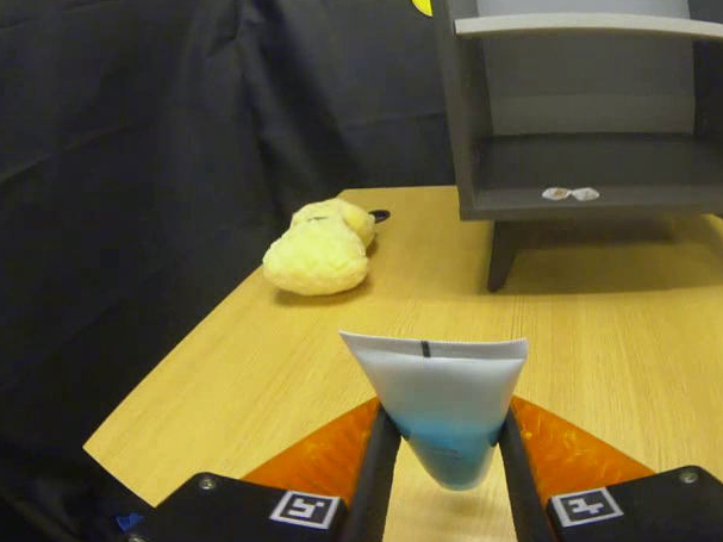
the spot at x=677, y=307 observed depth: 12 inches
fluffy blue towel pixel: No fluffy blue towel in view
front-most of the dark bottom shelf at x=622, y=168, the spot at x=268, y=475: The spot at x=268, y=475
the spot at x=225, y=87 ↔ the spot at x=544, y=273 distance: 34 inches
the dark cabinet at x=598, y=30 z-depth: 9 inches
